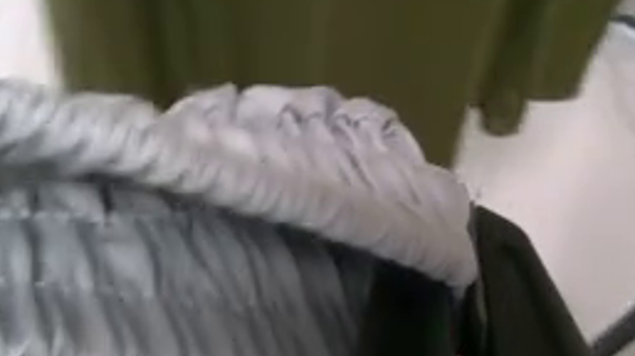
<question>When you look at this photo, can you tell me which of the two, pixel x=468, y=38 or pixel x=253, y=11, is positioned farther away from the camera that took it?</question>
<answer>pixel x=468, y=38</answer>
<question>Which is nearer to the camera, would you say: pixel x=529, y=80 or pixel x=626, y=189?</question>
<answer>pixel x=529, y=80</answer>
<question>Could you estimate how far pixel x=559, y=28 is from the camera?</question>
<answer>657 mm</answer>
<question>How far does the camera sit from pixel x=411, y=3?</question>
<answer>495 mm</answer>
